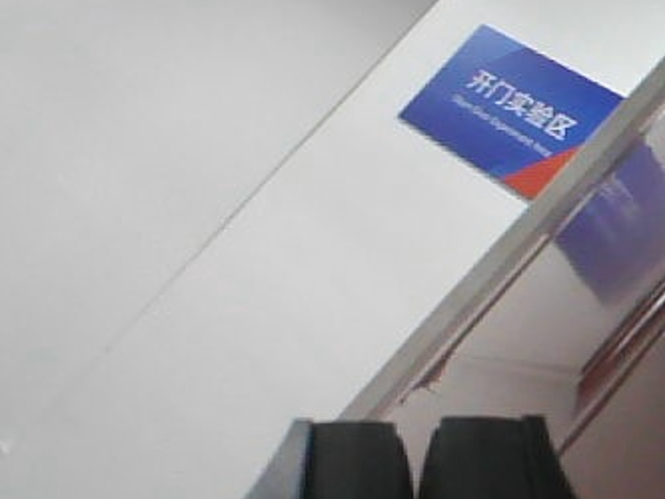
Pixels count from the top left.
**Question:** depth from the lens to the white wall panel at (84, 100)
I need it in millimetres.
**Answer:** 3651 millimetres

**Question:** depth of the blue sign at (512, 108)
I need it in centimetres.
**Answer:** 209.2 centimetres

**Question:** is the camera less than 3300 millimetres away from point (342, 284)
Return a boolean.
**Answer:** True

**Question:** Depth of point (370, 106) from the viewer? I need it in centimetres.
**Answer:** 231.4 centimetres

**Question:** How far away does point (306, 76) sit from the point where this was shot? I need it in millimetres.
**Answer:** 3258 millimetres

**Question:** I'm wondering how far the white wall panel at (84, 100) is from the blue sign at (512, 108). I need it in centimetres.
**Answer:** 202.7 centimetres

